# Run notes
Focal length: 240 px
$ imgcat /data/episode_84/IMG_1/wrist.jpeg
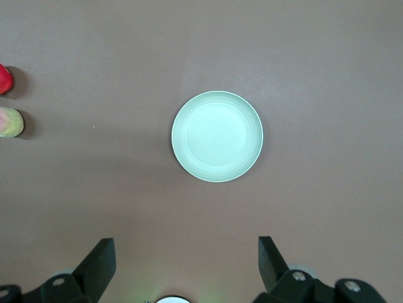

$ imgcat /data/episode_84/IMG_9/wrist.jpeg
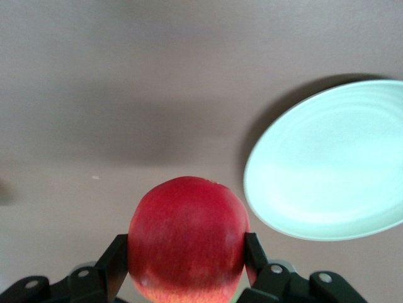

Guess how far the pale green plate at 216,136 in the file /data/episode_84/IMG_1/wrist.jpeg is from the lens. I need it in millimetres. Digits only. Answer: 613
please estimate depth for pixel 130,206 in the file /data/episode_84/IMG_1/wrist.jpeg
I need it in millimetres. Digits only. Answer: 657
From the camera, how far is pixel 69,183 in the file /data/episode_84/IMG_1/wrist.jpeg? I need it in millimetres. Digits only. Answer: 652
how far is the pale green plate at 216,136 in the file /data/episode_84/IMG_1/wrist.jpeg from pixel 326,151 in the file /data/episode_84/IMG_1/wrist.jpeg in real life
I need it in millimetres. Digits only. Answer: 281
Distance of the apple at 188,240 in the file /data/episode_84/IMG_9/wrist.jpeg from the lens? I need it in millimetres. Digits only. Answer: 120
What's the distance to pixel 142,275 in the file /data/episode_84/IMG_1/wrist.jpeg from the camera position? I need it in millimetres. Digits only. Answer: 690
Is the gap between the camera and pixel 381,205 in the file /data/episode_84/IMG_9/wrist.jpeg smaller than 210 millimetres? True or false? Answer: False
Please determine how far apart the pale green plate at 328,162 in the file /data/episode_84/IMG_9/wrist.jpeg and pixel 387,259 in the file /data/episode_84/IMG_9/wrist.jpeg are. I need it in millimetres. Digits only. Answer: 235
